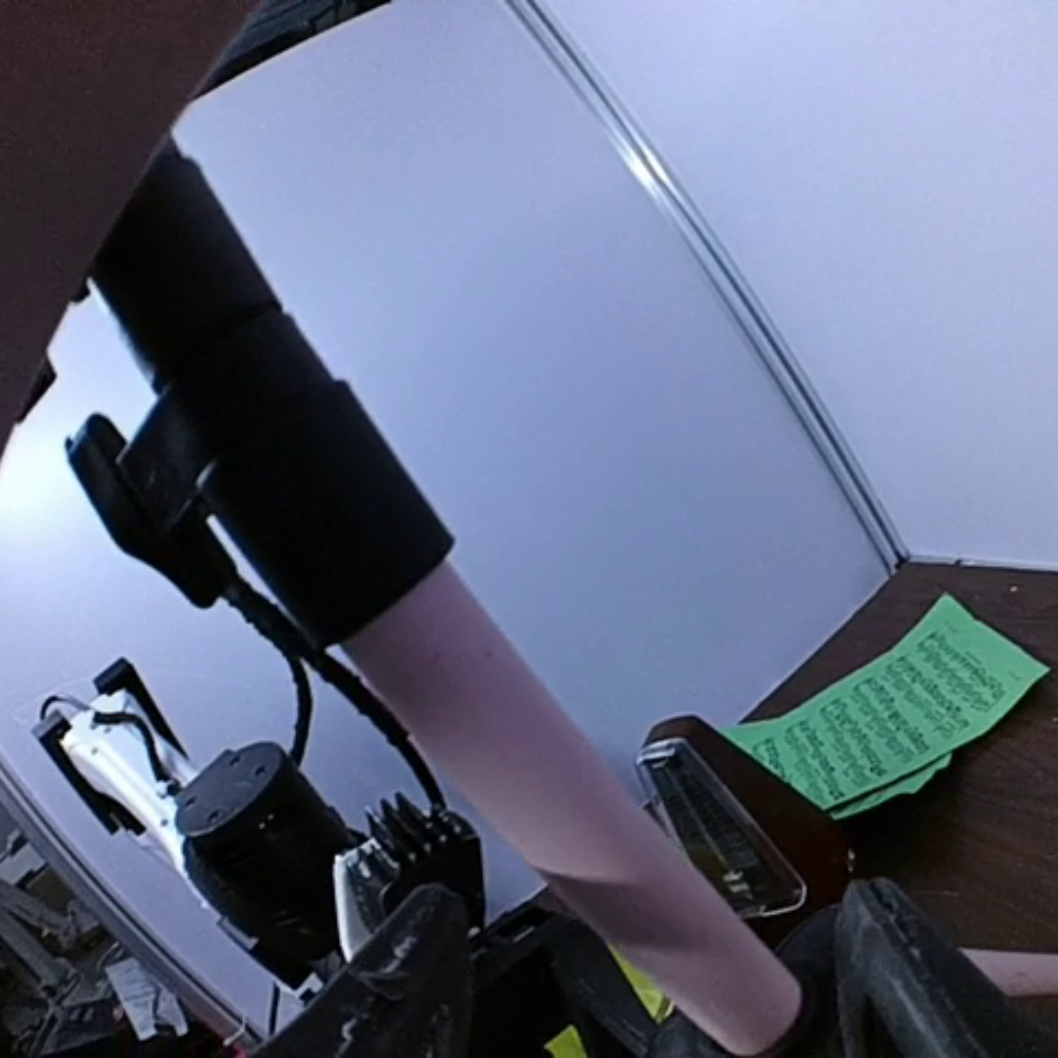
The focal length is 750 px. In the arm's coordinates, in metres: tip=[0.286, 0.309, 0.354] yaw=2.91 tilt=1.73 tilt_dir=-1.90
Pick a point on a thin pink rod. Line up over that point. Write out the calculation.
Thin pink rod: at (433, 655)
Going straight down, the gripper lands: below the image
Gap right in the image ≈ -0.017 m
Gap up in the image ≈ 0.036 m
Image right, in the arm's axes = (cos(yaw), sin(yaw)) = (cos(2.91), sin(2.91)) = (-0.973, 0.230)
Image up, in the arm's axes = (-sin(yaw), cos(yaw)) = (-0.230, -0.973)
Move = gap right × image right + gap up × image up = -0.017 × (-0.973, 0.230) + 0.036 × (-0.230, -0.973) = (0.008, -0.039) m
Target = tip + move = (0.286, 0.309) + (0.008, -0.039) = (0.294, 0.270) m
Distance to move = √(0.008² + (-0.039)²) = 0.040 m
Lined up already (within 0.02 m)? 0.040 ≥ 0.02, so no
